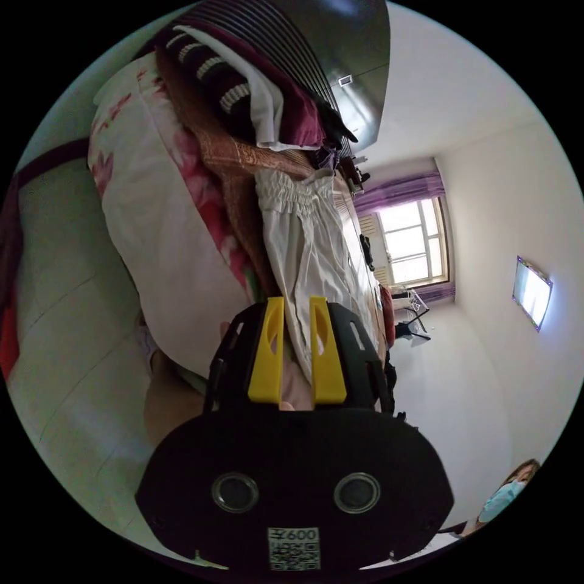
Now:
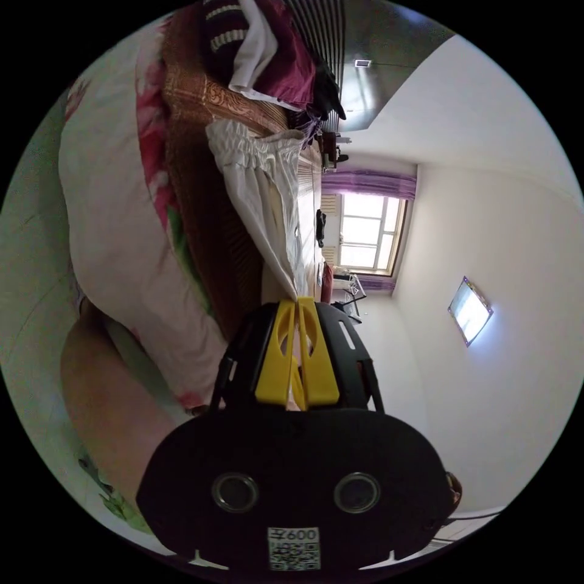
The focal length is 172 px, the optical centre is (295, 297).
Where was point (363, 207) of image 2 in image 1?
[400, 219]
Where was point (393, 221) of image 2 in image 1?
[434, 223]
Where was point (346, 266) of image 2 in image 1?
[401, 283]
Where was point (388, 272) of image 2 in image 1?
[444, 277]
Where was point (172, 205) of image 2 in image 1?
[247, 265]
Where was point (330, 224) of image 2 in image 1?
[374, 245]
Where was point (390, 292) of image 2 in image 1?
[452, 298]
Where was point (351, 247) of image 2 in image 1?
[401, 262]
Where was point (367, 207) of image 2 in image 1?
[404, 217]
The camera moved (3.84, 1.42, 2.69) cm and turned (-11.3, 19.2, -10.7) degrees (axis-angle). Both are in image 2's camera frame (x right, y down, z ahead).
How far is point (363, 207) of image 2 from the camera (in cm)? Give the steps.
In image 1: (400, 219)
Lens distortion: too large to triangulate
Depth by eye ≈ 529.5 cm
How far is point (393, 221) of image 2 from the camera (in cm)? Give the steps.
In image 1: (434, 223)
Lens distortion: too large to triangulate
Depth by eye ≈ 542.4 cm
